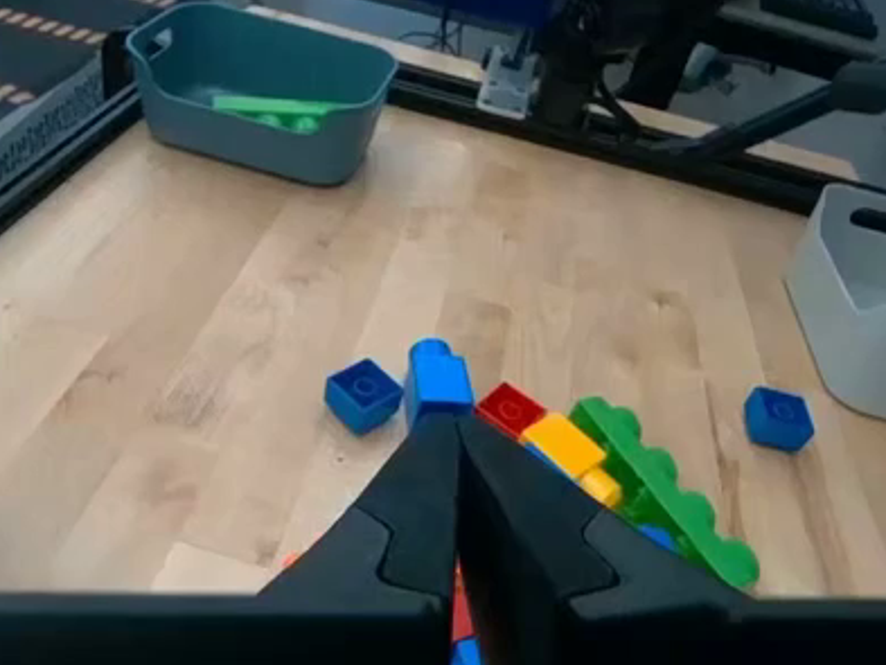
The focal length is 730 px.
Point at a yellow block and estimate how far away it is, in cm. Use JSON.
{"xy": [553, 433], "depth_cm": 39.0}
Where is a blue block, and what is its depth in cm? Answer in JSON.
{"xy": [364, 393], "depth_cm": 39.8}
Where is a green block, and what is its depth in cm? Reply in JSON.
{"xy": [663, 506], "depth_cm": 36.6}
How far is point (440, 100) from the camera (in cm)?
72.3
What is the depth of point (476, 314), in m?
0.506
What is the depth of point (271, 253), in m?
0.517
